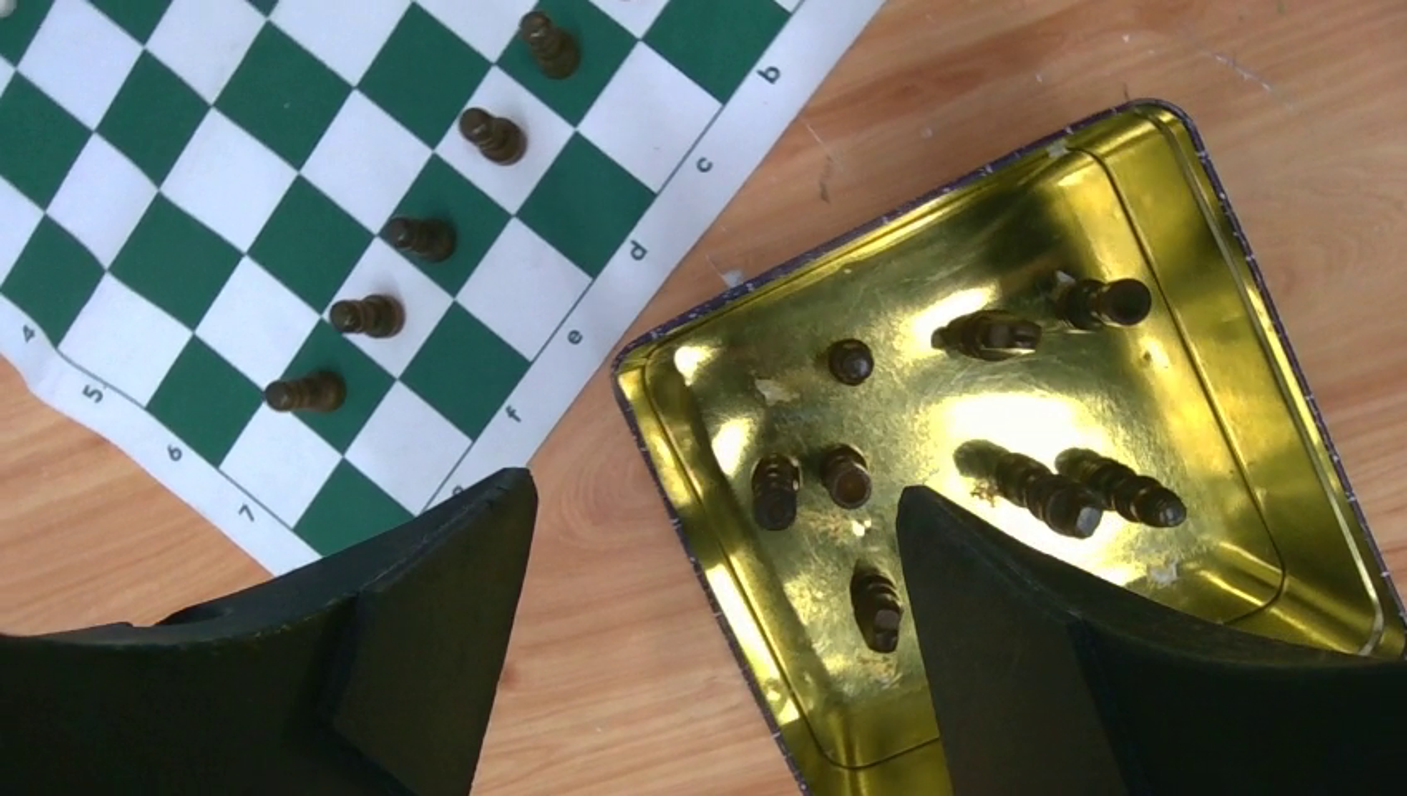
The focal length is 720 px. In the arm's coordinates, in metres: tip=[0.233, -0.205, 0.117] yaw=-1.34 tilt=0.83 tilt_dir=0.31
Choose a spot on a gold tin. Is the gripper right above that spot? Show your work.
Gold tin: pixel (1175, 390)
Spot straight below the gripper: (742, 445)
Gap right in the image ≈ 0.145 m
Gap up in the image ≈ 0.021 m
Image right, in the arm's axes = (cos(yaw), sin(yaw)) = (cos(-1.34), sin(-1.34)) = (0.229, -0.973)
Image up, in the arm's axes = (-sin(yaw), cos(yaw)) = (0.973, 0.229)
Move = gap right × image right + gap up × image up = 0.145 × (0.229, -0.973) + 0.021 × (0.973, 0.229) = (0.054, -0.136) m
New position = tip + move = (0.233, -0.205) + (0.054, -0.136) = (0.287, -0.341) m
Length of the move = √(0.054² + (-0.136)²) = 0.146 m
Lined up (within 0.02 m)? 0.146 ≥ 0.02, so no
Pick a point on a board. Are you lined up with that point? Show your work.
Board: pixel (226, 128)
Spot straight below the gripper: (742, 445)
Gap right in the image ≈ -0.189 m
Gap up in the image ≈ 0.112 m
Image right, in the arm's axes = (cos(yaw), sin(yaw)) = (cos(-1.34), sin(-1.34)) = (0.229, -0.973)
Image up, in the arm's axes = (-sin(yaw), cos(yaw)) = (0.973, 0.229)
Move = gap right × image right + gap up × image up = -0.189 × (0.229, -0.973) + 0.112 × (0.973, 0.229) = (0.066, 0.210) m
New position = tip + move = (0.233, -0.205) + (0.066, 0.210) = (0.299, 0.005) m
Length of the move = √(0.066² + 0.210²) = 0.220 m
Lined up (within 0.02 m)? 0.220 ≥ 0.02, so no
